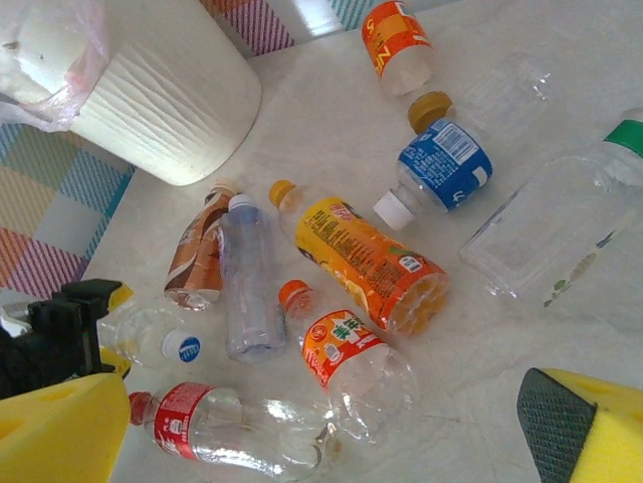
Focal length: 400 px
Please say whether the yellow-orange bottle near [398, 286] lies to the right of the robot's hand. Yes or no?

Yes.

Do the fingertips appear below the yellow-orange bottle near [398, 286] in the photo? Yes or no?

Yes.

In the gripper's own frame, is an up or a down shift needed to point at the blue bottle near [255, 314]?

Down.

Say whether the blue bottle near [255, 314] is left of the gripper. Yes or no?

Yes.

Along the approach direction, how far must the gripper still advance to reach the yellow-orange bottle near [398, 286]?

16.0 cm.

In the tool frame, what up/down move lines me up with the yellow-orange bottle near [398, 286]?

7.2 cm down.

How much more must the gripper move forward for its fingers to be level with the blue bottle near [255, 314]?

22.2 cm.

